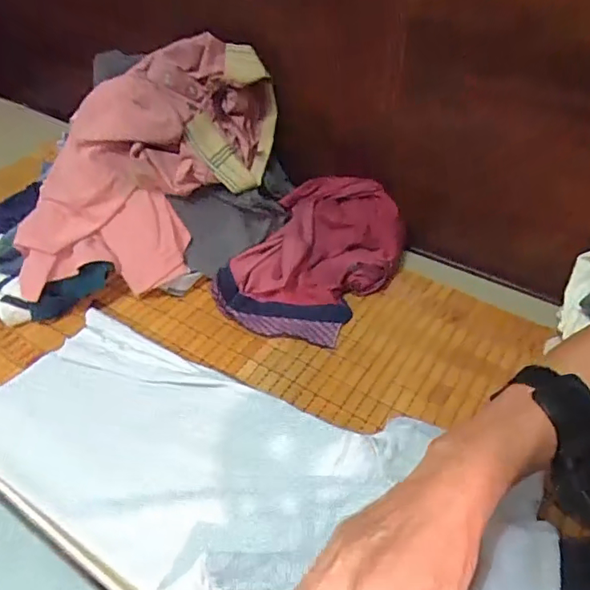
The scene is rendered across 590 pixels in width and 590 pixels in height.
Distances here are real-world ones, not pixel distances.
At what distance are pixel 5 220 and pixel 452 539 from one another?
0.777 meters

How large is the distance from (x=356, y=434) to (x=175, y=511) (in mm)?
194

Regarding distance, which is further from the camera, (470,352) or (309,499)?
(470,352)

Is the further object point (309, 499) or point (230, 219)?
point (230, 219)

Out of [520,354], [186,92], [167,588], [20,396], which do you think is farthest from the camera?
[186,92]

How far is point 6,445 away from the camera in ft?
1.818

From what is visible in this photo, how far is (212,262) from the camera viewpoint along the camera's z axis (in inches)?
29.76

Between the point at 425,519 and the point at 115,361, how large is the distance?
438mm

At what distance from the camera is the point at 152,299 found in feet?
2.396

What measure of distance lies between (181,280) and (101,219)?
133 millimetres

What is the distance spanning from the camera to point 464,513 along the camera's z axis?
32.2 centimetres

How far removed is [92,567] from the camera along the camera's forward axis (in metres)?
0.492

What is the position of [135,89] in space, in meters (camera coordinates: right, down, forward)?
(-0.210, -0.271, 0.692)

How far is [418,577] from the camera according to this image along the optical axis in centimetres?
29.8

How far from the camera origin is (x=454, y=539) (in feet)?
1.033

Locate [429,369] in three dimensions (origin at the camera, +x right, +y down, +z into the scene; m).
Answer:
(0.165, 0.092, 0.646)

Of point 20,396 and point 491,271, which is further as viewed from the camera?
point 491,271

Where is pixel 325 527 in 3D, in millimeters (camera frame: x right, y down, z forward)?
(28, 217, 489)

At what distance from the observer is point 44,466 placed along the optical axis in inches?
21.28

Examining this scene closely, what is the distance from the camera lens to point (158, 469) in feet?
1.781

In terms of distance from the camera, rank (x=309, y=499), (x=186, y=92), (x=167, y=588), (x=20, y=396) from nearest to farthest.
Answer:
(x=167, y=588)
(x=309, y=499)
(x=20, y=396)
(x=186, y=92)

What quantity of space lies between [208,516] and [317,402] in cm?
17.6

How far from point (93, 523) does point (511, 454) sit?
38.6cm
